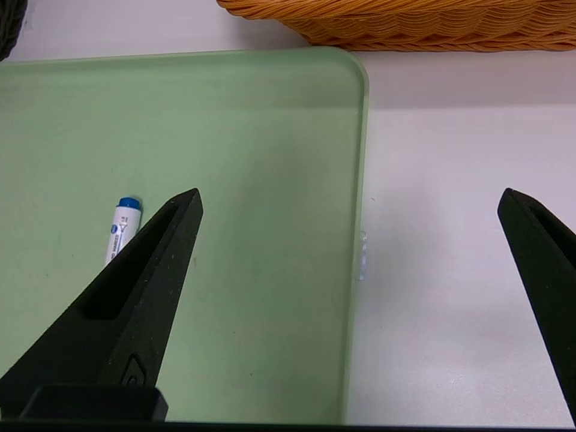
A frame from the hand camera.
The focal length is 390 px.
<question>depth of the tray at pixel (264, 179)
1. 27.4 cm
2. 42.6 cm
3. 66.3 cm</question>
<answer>1.</answer>
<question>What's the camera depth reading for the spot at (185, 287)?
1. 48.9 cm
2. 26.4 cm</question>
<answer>2.</answer>
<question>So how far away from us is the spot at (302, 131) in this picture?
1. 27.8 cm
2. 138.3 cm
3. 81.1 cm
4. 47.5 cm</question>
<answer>1.</answer>
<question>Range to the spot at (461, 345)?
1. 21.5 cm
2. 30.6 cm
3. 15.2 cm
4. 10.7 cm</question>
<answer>1.</answer>
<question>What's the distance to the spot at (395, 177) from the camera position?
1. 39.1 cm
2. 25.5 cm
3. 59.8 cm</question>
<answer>2.</answer>
